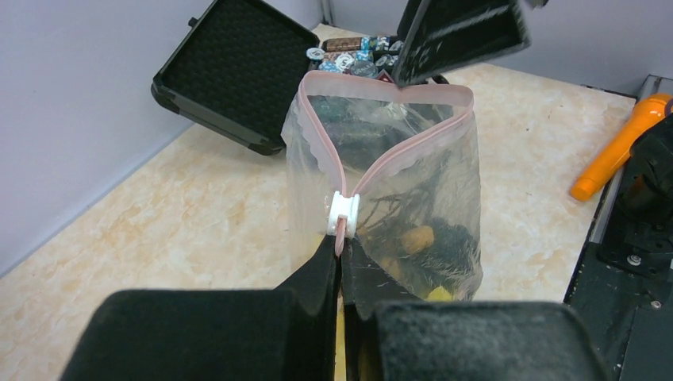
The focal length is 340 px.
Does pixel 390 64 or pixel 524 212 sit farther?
pixel 390 64

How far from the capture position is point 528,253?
1.469 ft

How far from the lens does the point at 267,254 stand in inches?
19.71

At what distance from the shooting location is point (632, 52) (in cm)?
60.6

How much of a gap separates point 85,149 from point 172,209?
0.192m

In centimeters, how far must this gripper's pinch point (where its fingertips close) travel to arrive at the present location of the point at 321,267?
5.1

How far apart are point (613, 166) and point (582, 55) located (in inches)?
11.75

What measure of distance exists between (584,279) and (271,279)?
1.313ft

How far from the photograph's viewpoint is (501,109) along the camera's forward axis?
0.615 meters

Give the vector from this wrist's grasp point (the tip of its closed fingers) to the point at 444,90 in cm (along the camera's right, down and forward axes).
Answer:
(7.0, -8.8, 8.3)

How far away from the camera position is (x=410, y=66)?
0.710 ft

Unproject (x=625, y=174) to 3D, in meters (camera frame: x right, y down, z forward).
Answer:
(0.405, -0.023, 0.484)

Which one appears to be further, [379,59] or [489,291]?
[379,59]

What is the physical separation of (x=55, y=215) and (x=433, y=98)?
0.677 m

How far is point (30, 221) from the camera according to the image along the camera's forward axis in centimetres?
56.7

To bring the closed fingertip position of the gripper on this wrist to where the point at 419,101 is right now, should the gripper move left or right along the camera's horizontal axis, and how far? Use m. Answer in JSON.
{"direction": "right", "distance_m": 0.053}

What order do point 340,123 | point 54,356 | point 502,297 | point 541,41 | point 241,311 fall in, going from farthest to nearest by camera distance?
point 541,41, point 54,356, point 502,297, point 340,123, point 241,311

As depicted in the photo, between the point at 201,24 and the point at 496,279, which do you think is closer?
the point at 496,279

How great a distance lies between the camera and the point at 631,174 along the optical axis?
0.480 meters

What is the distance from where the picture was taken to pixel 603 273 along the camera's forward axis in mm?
417

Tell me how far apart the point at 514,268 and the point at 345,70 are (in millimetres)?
441

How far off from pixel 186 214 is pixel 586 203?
0.611m

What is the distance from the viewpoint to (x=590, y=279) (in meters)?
0.414

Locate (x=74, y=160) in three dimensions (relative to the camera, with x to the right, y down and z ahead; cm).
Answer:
(-46.2, -5.2, 58.5)

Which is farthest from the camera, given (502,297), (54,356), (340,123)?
(54,356)

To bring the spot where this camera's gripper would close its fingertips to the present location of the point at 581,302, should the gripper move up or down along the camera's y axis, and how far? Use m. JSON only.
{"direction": "down", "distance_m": 0.113}

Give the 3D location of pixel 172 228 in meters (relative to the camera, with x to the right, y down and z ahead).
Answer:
(-0.274, 0.062, 0.552)
